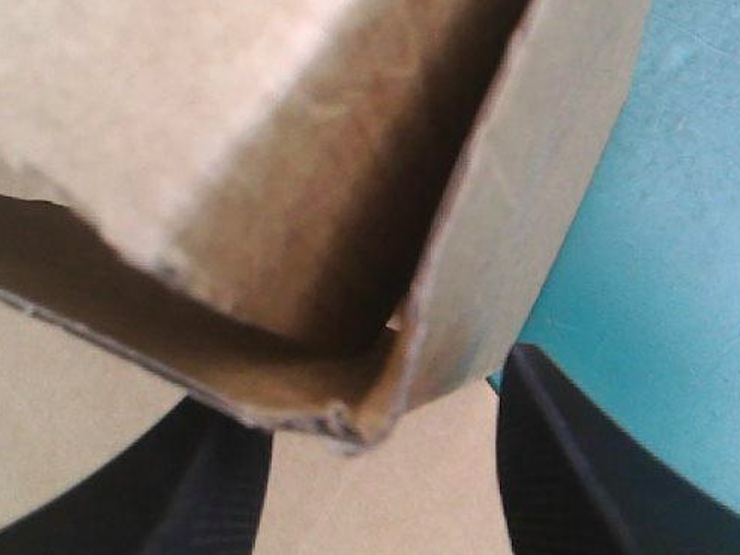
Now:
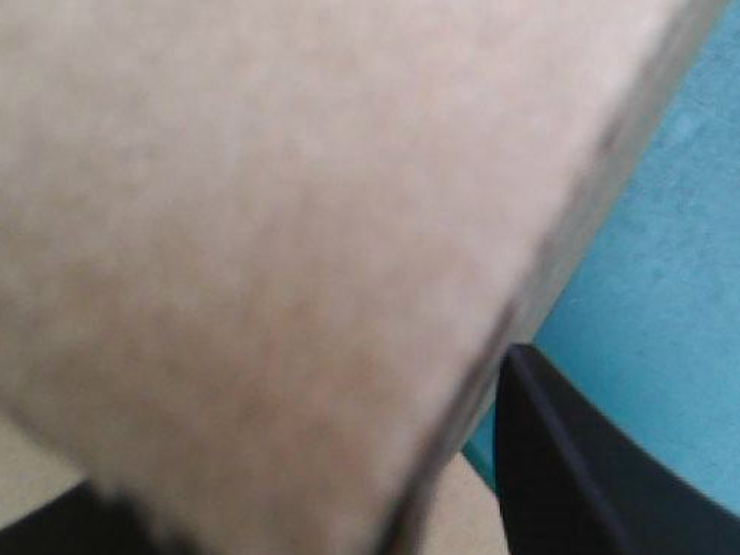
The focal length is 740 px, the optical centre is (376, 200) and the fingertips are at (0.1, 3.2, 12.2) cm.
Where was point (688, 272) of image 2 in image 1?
[673, 191]
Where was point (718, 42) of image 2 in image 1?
out of view
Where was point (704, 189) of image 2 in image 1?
[692, 115]
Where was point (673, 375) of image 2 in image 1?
[656, 287]
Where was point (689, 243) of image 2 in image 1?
[676, 165]
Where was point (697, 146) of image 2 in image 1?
[687, 73]
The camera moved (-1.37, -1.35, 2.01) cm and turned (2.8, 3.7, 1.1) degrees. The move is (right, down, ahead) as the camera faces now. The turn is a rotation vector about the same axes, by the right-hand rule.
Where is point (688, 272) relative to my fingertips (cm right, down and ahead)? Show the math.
Match in image 1: (673, 191)
Lens distortion: small
Corrected for the turn = (673, 191) rotated by (-2.8, -3.7, -1.1) degrees = (619, 222)
Disparity in x = 619 - 688 = -69 px
Pixels from centre = 619 - 376 = 243 px
Depth = (focal length * move right - pixels from centre * move ahead) / disparity = (740 * (-1.37) - 243 * 2.01) / (-69) = (-1013.8 - 488.43) / (-69) = -1502.23 / (-69) = 21.8 cm
Right of the camera = (x - centre x) * depth / focal length = (688 - 376) * 21.8 / 740 = 9.2 cm
Down from the camera = (y - centre y) * depth / focal length = (272 - 200) * 21.8 / 740 = 2.1 cm
From the fingertips = (right, down, depth) - fingertips = (9.2, 2.1, 21.8) - (0.1, 3.2, 12.2) = (9.1, -1.1, 9.6) cm
Between the fingers? no
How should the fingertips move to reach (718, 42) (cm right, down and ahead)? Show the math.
Match in image 1: out of view, so can't triangulate
Depth ≈ 22.7 cm
Right of the camera = (x - centre x) * depth / focal length = (718 - 376) * 22.7 / 740 = 10.5 cm
Down from the camera = (y - centre y) * depth / focal length = (42 - 200) * 22.7 / 740 = -4.8 cm
From the fingertips = (right, down, depth) - fingertips = (10.5, -4.8, 22.7) - (0.1, 3.2, 12.2) = (10.4, -8.0, 10.5) cm
Between the fingers? no
